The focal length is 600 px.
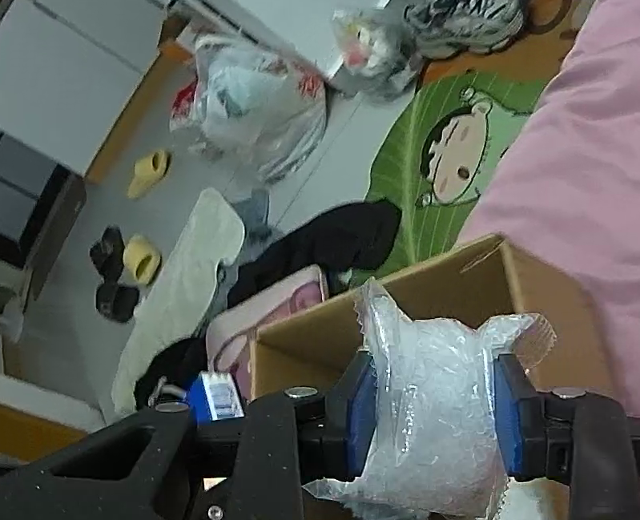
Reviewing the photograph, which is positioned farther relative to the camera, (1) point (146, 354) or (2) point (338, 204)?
(1) point (146, 354)

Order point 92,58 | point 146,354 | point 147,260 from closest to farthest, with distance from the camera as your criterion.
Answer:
point 146,354 → point 147,260 → point 92,58

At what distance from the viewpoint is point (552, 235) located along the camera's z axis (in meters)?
0.311

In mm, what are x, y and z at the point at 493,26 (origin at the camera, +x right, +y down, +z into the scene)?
(297, -416, 972)

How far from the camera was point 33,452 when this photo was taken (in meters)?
0.777

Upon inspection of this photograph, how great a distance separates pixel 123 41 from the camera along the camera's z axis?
206.2 cm

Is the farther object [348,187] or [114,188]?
[114,188]

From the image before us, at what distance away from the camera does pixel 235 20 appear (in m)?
1.250

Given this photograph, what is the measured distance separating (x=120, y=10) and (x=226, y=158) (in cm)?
92.6

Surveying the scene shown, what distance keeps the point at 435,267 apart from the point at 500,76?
33.12 inches

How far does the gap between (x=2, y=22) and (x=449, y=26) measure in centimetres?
166.7

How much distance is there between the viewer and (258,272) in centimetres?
112.6

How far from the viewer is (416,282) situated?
0.267 meters

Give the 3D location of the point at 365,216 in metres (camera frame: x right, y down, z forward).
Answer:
(0.081, -0.077, 1.065)

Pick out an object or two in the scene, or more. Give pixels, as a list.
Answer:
- clear plastic bag (429, 400)

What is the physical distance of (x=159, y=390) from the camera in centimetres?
110.2

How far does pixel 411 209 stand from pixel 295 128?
0.367 m

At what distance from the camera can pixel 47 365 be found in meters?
2.079
